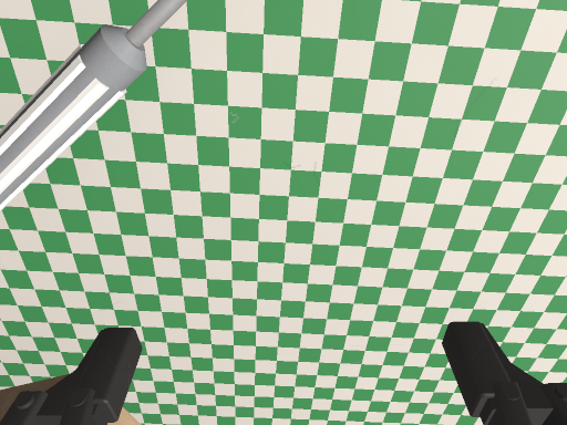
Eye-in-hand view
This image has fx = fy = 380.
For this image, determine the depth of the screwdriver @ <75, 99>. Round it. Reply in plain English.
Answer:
Around 8 centimeters.
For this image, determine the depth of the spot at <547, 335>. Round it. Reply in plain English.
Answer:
Around 14 centimeters.
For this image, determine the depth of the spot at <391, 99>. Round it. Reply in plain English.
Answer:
Around 10 centimeters.
